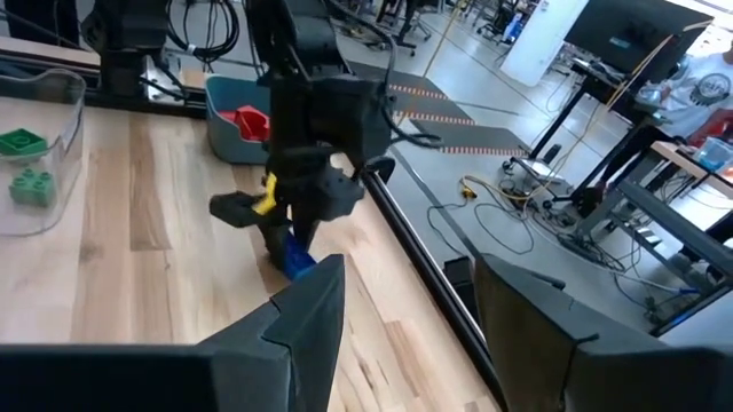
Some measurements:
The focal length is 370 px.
depth at the point at (284, 36) (centimeters) ... 34
the point at (341, 221) ↔ the point at (284, 36) distance (centimeters) ... 29
distance from camera to the point at (573, 25) (centimeters) ... 297
